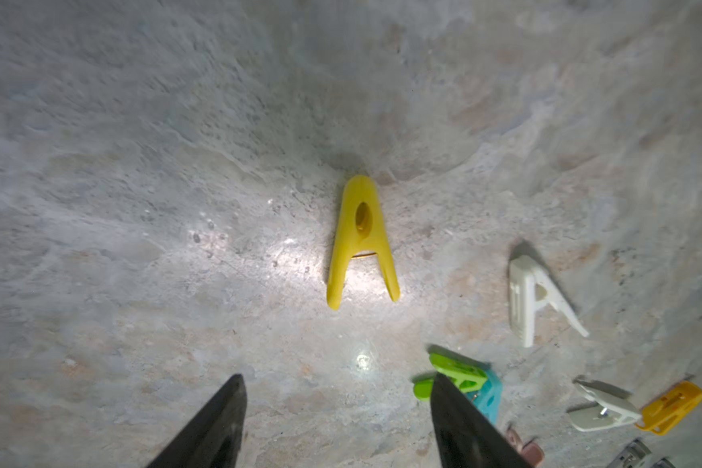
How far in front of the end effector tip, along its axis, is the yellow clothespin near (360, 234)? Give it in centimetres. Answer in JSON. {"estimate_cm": 3.9}
